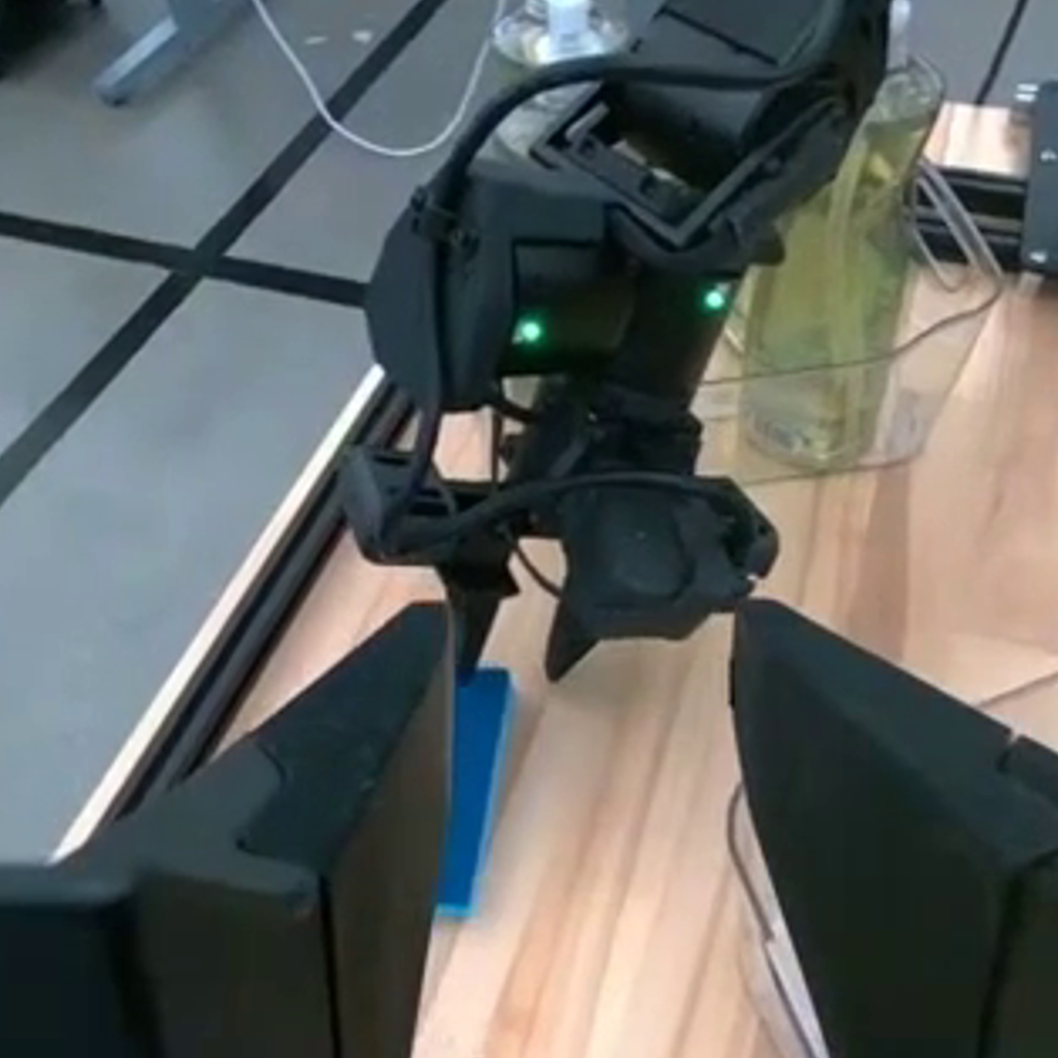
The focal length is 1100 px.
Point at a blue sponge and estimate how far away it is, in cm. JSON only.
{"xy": [486, 695], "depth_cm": 47.5}
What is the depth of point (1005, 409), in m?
0.578
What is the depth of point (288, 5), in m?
2.813
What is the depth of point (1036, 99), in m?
0.729
